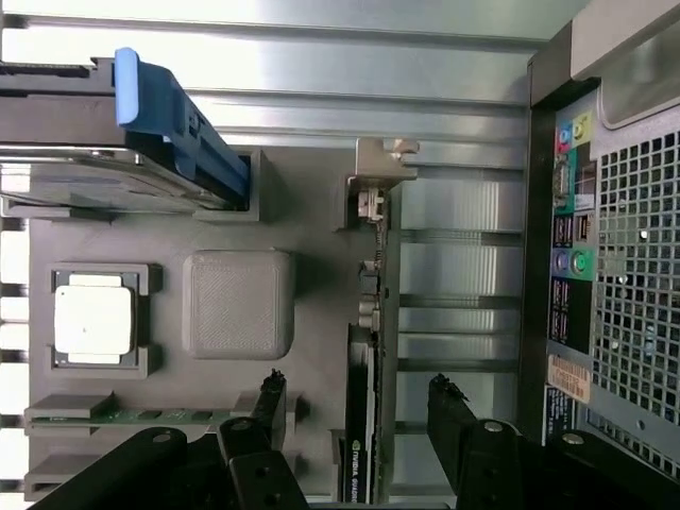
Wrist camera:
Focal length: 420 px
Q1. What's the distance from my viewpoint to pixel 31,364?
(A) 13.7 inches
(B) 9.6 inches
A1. B

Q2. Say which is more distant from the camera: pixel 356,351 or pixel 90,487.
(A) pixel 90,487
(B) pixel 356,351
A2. B

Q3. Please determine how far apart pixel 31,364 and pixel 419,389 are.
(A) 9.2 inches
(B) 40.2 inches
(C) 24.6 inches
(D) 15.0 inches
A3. A

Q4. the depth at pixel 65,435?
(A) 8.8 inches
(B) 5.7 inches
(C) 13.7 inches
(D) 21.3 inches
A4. A

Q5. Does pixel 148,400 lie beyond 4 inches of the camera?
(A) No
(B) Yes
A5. B

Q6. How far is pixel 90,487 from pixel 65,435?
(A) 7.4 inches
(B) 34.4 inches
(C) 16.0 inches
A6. A

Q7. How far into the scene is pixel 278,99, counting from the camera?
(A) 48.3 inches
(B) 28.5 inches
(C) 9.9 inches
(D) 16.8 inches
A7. C

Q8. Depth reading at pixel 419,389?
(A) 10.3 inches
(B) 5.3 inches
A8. A

